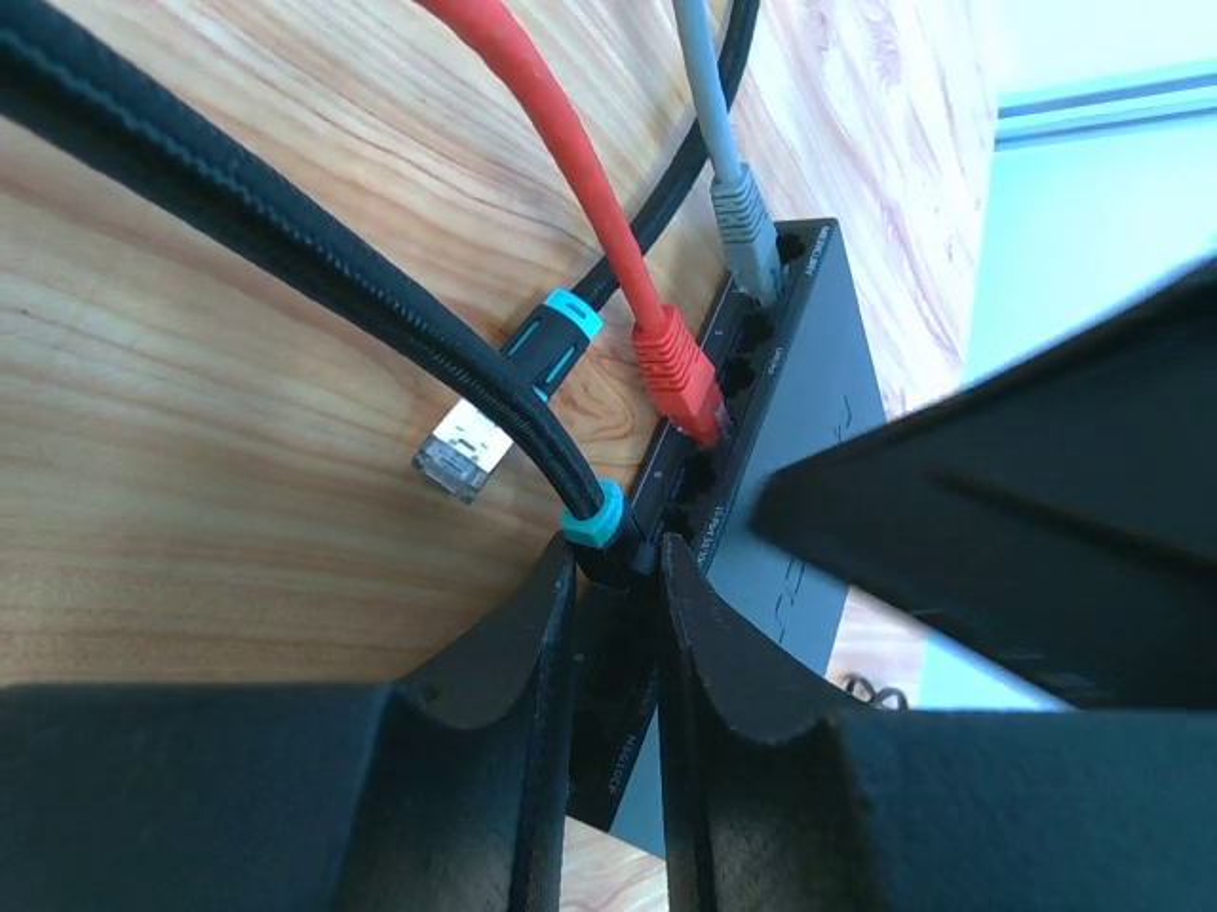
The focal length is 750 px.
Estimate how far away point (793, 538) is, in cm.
13.1
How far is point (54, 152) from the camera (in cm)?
7.8
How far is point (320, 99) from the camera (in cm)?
10.2
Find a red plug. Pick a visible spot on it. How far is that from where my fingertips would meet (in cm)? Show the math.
Where the fingertips would meet: pixel (615, 563), depth ≈ 14.9 cm
Red plug: pixel (677, 371), depth ≈ 15.5 cm
Forward = object depth − fingertip depth = 15.5 − 14.9 = 0.6 cm
Right of the fingertips ≈ 1.3 cm
Down from the fingertips ≈ -3.9 cm
Distance = √(forward² + right² + down²) = √(0.6² + 1.3² + (-3.9)²) = 4.2 cm
